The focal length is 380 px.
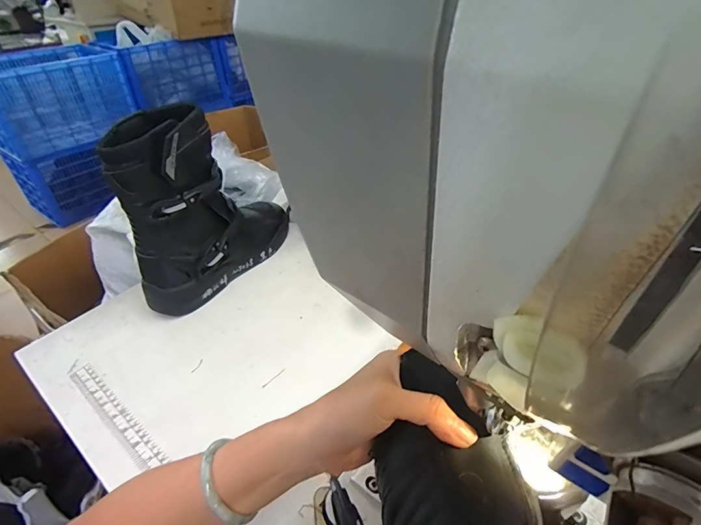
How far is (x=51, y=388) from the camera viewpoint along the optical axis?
1.591 feet

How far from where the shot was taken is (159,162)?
0.465 metres

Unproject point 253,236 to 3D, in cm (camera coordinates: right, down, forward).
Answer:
(-17.2, -4.6, 67.0)

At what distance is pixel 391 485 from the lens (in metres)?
0.235

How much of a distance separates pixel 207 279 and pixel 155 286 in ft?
0.242

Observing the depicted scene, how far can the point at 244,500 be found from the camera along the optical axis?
0.893 feet

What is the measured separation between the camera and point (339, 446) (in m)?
0.244

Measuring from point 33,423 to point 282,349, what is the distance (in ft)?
3.146

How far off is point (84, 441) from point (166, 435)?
0.285 feet

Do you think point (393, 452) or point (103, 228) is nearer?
point (393, 452)

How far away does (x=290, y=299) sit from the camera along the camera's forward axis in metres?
0.619

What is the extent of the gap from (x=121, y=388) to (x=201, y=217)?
0.247 m

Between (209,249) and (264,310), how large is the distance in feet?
0.411

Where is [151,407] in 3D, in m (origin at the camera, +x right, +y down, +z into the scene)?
(-0.249, 0.181, 0.474)

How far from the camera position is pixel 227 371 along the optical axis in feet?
1.667

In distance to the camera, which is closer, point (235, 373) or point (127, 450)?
point (127, 450)

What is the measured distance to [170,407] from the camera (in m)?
0.474

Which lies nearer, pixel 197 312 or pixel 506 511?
pixel 506 511

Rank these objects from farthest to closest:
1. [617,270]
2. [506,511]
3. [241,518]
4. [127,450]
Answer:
1. [127,450]
2. [241,518]
3. [506,511]
4. [617,270]

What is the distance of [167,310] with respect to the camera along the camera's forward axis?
0.582 meters

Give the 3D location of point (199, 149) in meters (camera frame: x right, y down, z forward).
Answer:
(-0.203, -0.153, 0.511)

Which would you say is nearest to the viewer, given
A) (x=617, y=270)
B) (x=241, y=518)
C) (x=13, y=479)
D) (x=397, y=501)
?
(x=617, y=270)

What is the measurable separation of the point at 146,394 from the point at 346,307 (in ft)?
0.976
